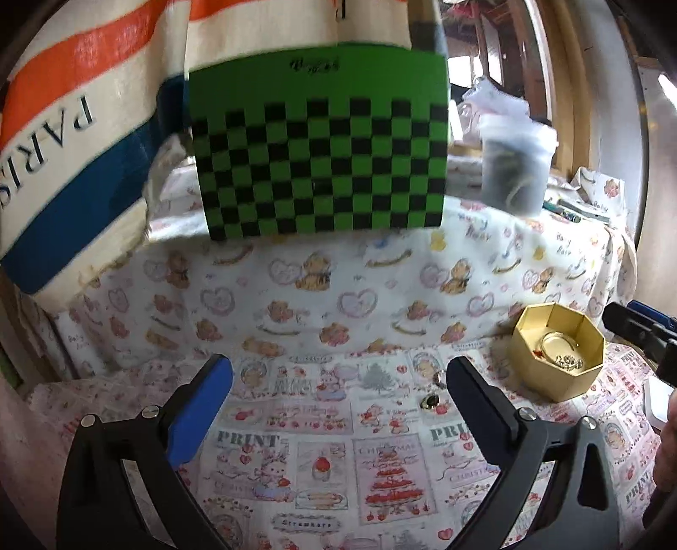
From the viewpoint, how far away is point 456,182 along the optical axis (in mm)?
288

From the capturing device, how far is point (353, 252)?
0.213 meters

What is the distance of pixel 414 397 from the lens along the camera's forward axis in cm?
21.4

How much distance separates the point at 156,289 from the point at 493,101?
56.4 centimetres

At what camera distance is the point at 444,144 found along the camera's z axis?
14.9 cm

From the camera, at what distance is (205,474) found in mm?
142

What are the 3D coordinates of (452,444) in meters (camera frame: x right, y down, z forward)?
(0.094, 0.131, 0.165)

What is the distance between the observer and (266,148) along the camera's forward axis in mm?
146

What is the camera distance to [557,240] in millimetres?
206

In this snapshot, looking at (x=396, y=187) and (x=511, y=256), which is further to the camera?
(x=511, y=256)

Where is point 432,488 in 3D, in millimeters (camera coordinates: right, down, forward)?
(69, 149, 134)

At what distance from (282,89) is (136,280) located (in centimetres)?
22.4

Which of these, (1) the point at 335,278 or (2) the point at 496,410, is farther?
(1) the point at 335,278

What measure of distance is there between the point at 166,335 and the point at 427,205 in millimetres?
295

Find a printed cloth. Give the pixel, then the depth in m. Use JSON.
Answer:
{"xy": [322, 478], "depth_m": 0.149}

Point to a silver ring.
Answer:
(440, 375)

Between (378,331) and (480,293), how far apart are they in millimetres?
114

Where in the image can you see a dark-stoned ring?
(431, 401)

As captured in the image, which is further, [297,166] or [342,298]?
[342,298]

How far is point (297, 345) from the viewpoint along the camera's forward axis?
0.260 meters
